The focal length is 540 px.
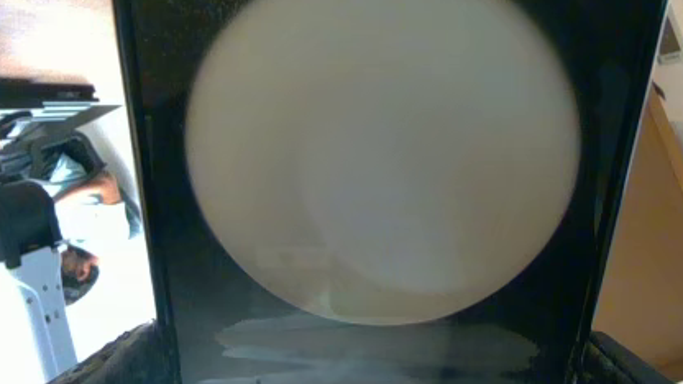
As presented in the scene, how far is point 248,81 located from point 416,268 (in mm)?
38

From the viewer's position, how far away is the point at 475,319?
0.09 m

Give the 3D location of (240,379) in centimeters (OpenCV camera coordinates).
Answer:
(-1.7, 3.2, 9.5)

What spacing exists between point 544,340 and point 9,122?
62.9cm

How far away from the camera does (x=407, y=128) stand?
75 millimetres

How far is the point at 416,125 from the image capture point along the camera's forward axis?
7.5 cm

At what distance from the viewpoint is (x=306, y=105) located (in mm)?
75

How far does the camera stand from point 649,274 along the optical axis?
90.2cm

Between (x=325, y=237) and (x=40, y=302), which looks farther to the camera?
(x=40, y=302)

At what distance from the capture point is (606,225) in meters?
0.08

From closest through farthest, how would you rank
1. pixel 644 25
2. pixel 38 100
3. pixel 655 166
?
1. pixel 644 25
2. pixel 38 100
3. pixel 655 166

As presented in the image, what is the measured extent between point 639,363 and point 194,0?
8.3cm

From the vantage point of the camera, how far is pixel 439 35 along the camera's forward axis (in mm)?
70

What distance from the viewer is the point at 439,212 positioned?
80 mm

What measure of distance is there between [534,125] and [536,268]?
0.94 inches

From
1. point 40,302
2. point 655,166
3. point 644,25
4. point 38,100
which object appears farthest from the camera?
point 655,166

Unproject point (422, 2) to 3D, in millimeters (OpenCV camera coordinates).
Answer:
(11, -25, 69)

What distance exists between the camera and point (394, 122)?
0.07m

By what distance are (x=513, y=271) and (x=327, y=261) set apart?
0.097 ft

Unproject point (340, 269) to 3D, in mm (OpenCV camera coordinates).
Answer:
(0, 12, 84)

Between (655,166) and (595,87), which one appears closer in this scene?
(595,87)

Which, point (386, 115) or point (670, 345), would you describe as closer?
point (386, 115)

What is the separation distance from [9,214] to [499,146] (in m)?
0.54
